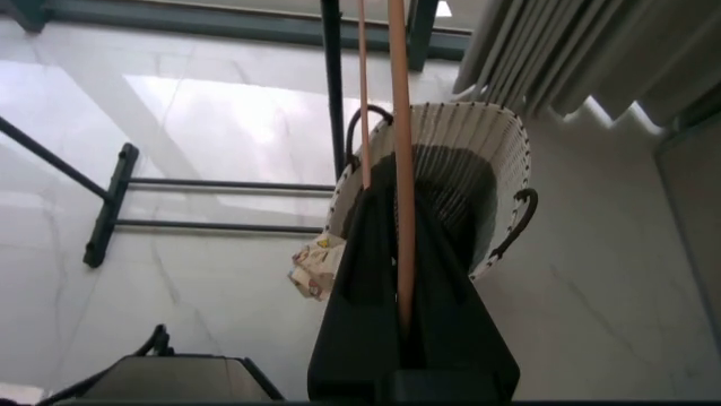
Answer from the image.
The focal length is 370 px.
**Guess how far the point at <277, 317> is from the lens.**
3.4 ft

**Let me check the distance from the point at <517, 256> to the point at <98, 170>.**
4.5 ft

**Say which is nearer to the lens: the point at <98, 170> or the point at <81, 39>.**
the point at <98, 170>

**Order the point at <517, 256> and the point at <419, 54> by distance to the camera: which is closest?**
the point at <517, 256>

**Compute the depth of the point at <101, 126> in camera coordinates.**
4.2 ft

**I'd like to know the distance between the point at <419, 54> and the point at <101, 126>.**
3.8 ft

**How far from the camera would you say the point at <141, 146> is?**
4.1 ft

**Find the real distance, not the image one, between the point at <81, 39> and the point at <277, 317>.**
4.4 ft

